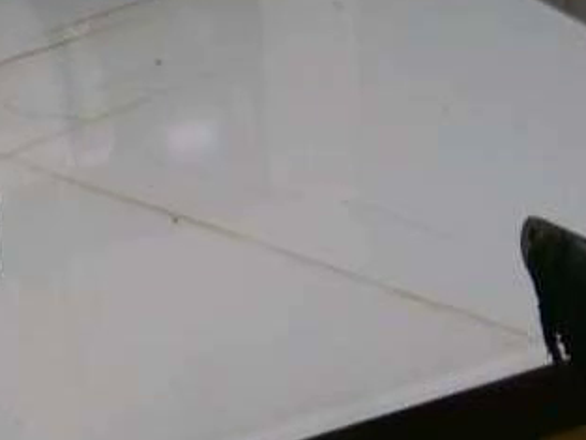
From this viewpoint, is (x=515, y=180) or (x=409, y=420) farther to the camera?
(x=515, y=180)

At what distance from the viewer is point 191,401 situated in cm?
19.4

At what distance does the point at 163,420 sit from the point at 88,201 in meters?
0.119

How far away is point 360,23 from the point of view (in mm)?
412

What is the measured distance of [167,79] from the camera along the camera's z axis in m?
0.370

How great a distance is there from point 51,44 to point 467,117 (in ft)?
0.981

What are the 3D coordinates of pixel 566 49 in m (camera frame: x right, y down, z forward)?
(0.147, -0.070, 0.357)

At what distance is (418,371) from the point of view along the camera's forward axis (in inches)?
7.93

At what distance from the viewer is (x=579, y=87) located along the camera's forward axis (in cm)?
32.7

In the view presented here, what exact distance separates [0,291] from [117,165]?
85mm

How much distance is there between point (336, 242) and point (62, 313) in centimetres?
11.0

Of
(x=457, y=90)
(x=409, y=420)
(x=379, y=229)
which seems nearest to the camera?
(x=409, y=420)

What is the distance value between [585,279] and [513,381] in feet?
0.323

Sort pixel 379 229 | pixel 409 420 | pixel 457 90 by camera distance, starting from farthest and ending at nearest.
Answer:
pixel 457 90, pixel 379 229, pixel 409 420

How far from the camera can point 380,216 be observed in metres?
0.259

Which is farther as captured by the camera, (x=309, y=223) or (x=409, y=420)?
(x=309, y=223)

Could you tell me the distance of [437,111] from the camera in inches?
12.62

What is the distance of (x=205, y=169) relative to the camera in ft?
0.960

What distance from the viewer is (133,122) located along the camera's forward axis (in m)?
0.335

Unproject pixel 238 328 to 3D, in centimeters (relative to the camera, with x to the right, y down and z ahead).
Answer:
(-2.0, 2.9, 21.6)

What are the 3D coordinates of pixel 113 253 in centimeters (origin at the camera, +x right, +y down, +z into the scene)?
(-7.7, 1.0, 24.9)

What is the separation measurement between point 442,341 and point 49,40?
355 millimetres

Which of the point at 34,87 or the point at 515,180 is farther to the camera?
the point at 34,87
